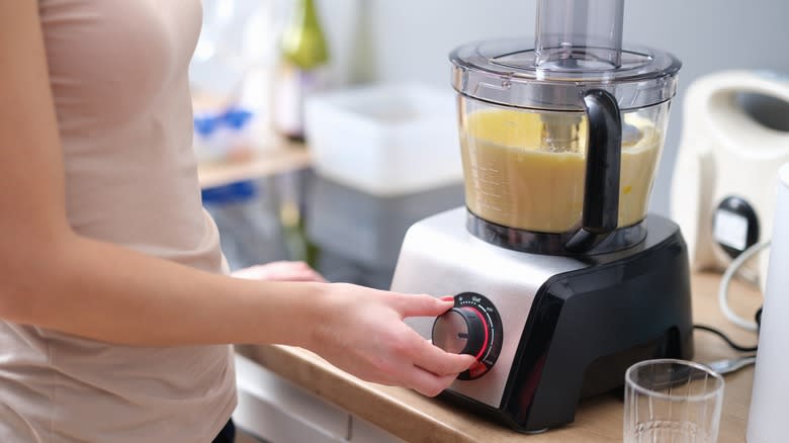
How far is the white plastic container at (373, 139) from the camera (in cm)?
221.5
